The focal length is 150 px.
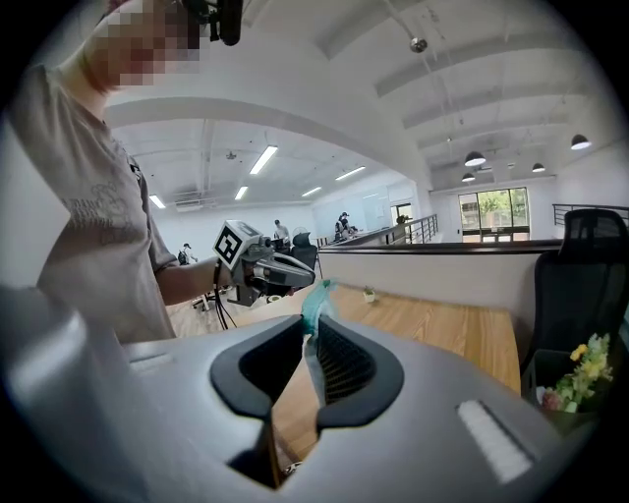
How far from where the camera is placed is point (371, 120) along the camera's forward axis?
1.939 meters

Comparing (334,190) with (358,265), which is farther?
(334,190)

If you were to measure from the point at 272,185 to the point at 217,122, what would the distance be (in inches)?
162.80

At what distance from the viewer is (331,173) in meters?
5.870

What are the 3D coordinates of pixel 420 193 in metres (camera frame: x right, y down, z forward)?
(3.610, -1.779, 4.263)

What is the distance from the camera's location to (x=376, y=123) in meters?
2.068

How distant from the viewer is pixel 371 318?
0.621 meters

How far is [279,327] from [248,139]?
406.9cm

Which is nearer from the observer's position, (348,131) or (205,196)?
(348,131)

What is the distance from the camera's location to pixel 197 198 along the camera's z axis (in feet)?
14.995

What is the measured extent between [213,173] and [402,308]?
5.493m

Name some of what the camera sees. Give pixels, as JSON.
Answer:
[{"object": "teal fabric", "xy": [317, 296]}]

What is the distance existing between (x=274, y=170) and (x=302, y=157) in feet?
3.857

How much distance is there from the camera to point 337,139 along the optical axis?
4.935ft

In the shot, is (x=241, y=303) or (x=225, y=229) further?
(x=241, y=303)

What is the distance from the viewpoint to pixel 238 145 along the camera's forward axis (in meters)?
3.002

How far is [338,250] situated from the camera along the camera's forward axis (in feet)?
3.710

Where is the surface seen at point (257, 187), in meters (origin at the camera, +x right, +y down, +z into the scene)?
(-2.407, -2.498, 5.904)
